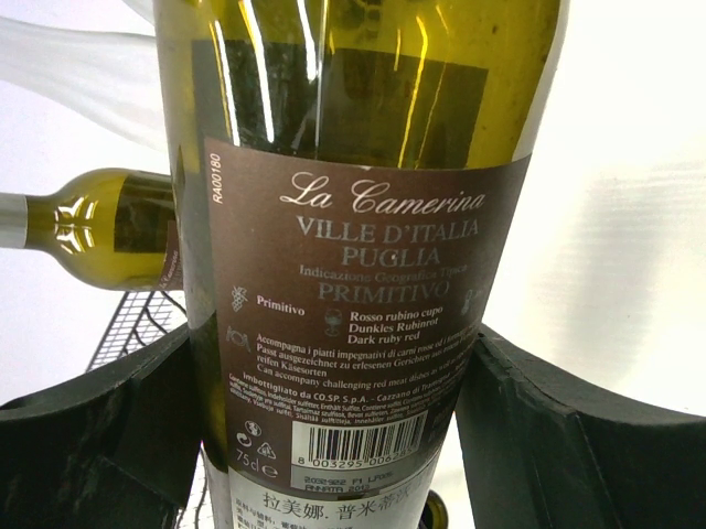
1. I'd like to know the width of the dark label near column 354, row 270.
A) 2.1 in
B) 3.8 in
A
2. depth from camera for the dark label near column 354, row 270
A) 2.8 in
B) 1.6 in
A
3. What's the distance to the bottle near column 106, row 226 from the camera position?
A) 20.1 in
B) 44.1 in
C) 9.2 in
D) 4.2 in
C
